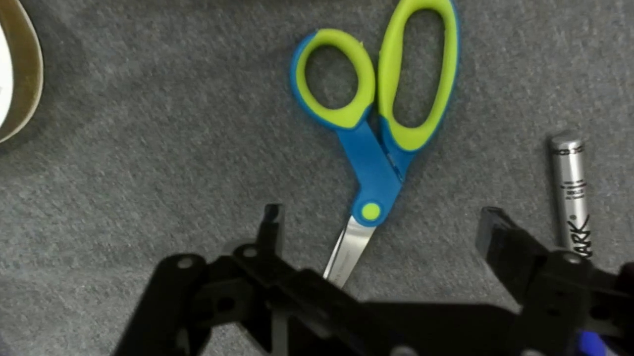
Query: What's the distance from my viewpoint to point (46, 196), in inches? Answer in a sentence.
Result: In this image, the depth of point (46, 196) is roughly 8 in.
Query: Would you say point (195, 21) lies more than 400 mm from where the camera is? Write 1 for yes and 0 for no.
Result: 0
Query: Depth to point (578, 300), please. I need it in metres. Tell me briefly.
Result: The z-distance from the camera to point (578, 300) is 0.09 m.
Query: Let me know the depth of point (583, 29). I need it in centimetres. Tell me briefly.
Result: The camera is separated from point (583, 29) by 19 cm.
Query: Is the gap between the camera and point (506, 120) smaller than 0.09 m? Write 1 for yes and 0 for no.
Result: 0
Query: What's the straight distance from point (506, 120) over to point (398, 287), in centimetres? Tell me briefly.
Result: As the crow flies, point (506, 120) to point (398, 287) is 12 cm.
